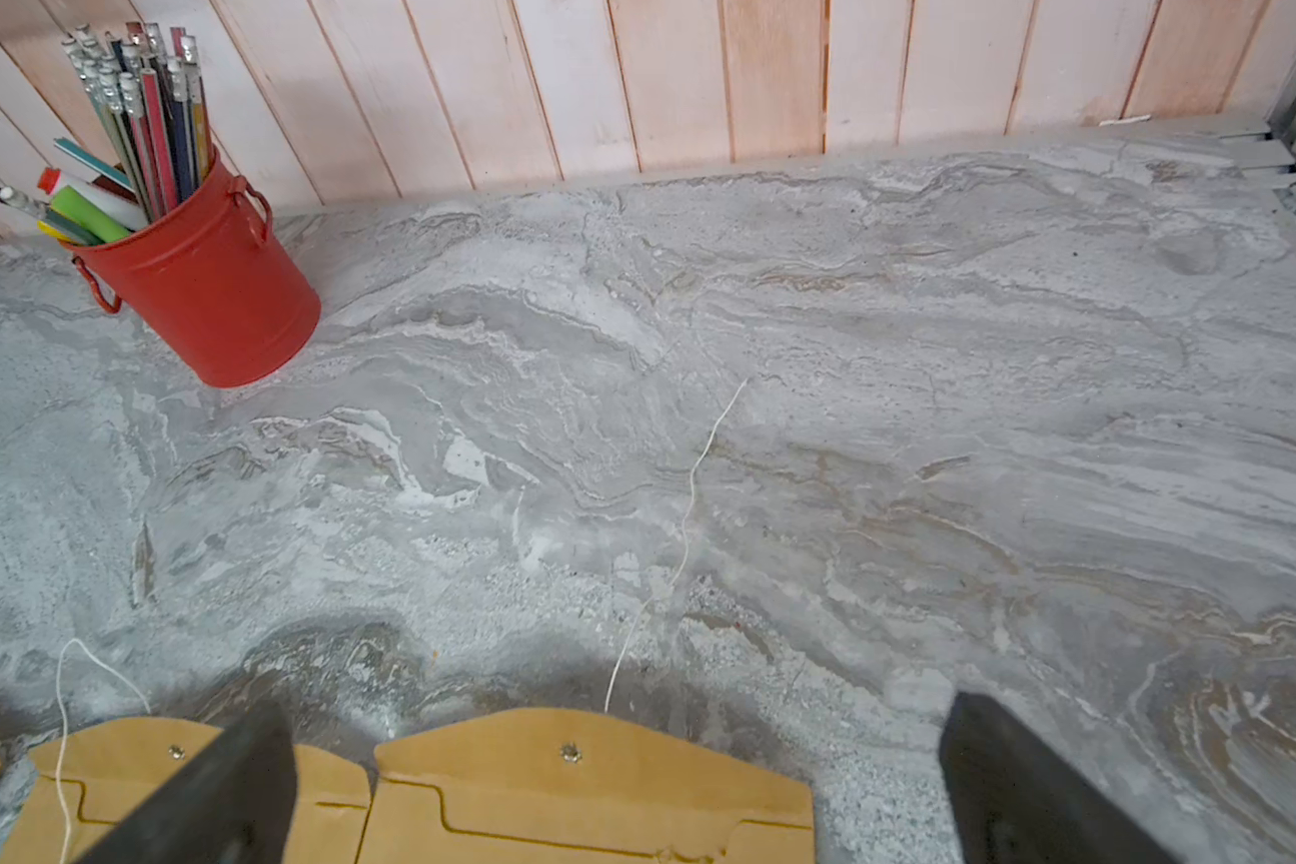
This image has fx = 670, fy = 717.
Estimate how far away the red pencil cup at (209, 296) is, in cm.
38.8
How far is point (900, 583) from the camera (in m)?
0.282
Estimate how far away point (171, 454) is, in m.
0.427
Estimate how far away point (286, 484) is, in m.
0.392
